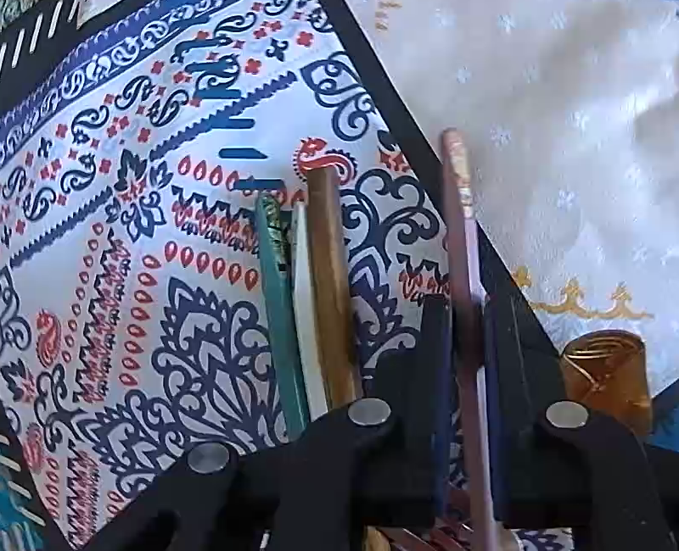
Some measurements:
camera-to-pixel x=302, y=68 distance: 14 centimeters
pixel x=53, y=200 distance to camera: 15 centimeters
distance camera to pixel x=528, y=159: 13 centimeters
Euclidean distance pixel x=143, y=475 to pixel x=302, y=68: 13 centimeters
